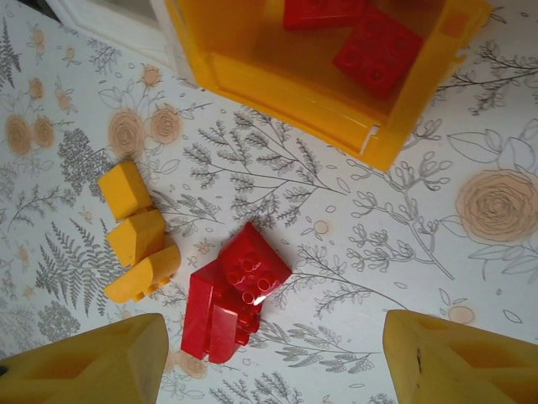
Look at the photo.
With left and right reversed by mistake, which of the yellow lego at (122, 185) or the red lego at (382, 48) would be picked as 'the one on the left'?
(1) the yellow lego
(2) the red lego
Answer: (2) the red lego
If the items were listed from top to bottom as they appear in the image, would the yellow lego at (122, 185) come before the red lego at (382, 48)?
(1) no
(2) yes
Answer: (1) no
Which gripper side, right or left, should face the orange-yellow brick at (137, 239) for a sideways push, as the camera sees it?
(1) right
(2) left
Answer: (2) left
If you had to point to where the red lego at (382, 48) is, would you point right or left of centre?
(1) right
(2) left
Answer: (1) right
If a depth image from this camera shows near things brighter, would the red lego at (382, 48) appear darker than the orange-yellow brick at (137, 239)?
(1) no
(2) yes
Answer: (1) no
